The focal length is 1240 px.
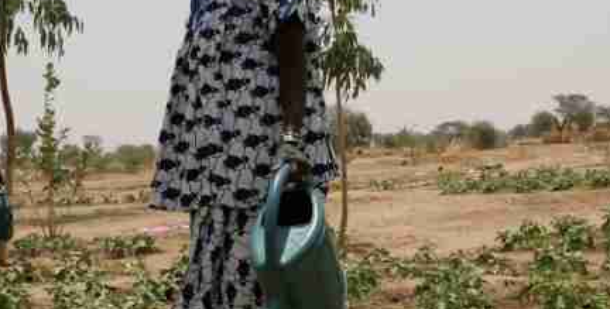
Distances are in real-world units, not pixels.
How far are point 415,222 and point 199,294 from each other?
11.9 m

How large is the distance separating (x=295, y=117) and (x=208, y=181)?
0.33 meters

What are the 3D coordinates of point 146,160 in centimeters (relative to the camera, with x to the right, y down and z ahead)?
(-566, 20, 4392)

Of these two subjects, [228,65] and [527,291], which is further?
[527,291]

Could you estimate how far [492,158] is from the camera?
104ft

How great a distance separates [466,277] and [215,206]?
4.22 meters

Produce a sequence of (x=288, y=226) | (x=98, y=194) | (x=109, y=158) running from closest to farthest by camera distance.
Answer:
(x=288, y=226)
(x=98, y=194)
(x=109, y=158)

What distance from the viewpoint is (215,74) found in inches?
138

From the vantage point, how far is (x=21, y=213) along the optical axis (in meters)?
22.3

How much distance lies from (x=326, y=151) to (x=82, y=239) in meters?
11.8

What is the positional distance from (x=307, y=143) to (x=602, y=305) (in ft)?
12.0

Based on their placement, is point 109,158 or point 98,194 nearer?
point 98,194

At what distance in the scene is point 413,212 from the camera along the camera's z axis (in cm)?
1661

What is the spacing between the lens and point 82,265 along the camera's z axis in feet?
32.3

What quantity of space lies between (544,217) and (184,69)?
485 inches

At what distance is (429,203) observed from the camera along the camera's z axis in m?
17.9

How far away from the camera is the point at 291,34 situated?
11.2ft

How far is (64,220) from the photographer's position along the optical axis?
1875 centimetres

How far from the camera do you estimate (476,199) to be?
17.9 metres

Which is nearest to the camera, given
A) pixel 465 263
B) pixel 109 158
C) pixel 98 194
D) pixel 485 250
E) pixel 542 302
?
pixel 542 302

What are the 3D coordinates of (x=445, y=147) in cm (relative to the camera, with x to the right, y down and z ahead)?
(479, -24, 4260)

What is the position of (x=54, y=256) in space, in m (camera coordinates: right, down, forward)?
(-2.43, 0.99, 11.93)

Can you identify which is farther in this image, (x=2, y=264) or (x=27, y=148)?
(x=27, y=148)
